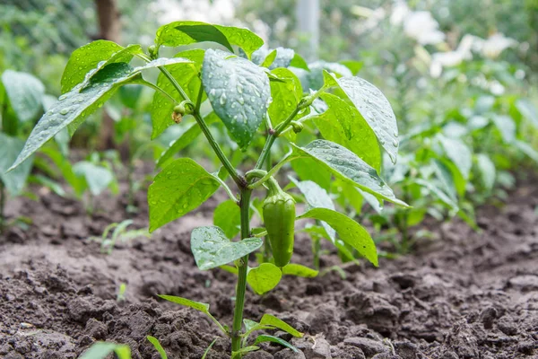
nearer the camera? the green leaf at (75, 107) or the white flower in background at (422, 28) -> The green leaf
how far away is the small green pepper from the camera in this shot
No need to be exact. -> 746 millimetres
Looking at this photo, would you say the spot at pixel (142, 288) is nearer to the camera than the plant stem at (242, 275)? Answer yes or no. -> No
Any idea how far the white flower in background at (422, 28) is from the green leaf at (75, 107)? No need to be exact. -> 1663 millimetres
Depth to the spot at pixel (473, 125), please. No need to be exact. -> 1634 millimetres
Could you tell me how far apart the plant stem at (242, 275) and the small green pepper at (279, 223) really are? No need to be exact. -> 92 millimetres
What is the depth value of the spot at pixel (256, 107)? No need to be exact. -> 676 millimetres
